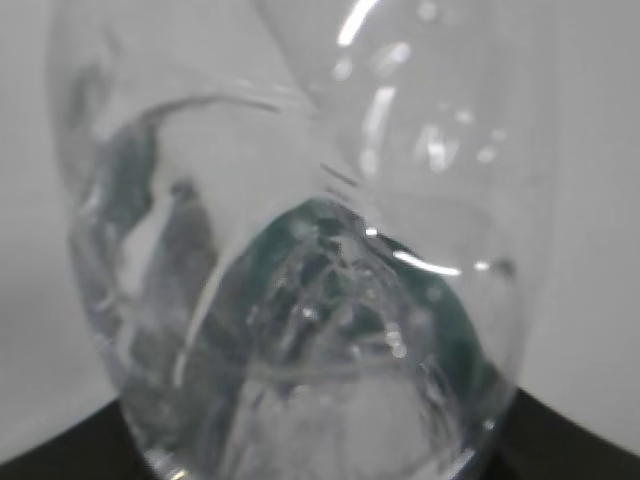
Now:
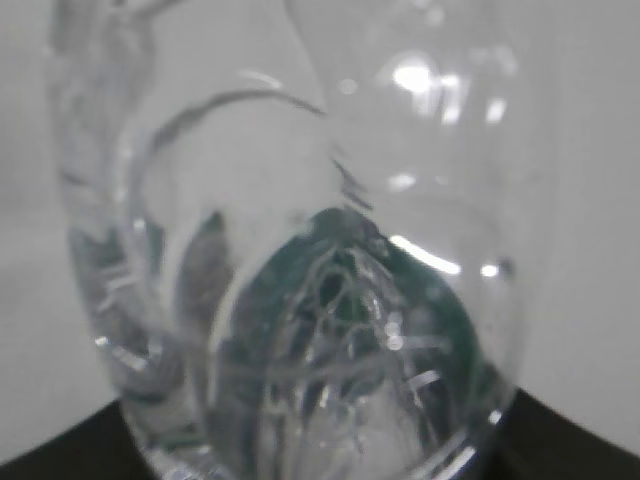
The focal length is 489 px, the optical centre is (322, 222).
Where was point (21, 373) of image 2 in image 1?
hidden
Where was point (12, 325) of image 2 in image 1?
hidden
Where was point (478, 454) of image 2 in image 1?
on the gripper
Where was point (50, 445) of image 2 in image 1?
on the gripper
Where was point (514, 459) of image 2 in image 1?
on the gripper
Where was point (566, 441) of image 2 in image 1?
on the gripper
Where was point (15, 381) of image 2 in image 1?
hidden
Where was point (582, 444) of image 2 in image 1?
on the gripper
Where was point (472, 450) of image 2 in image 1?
on the gripper
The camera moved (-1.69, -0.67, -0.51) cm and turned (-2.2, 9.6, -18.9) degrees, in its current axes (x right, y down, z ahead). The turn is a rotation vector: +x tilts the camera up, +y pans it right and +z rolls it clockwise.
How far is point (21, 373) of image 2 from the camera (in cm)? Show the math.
Match in image 1: hidden, so can't triangulate
Depth: about 17.9 cm
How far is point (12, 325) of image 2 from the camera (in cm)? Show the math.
Match in image 1: hidden, so can't triangulate
Depth: about 17.9 cm
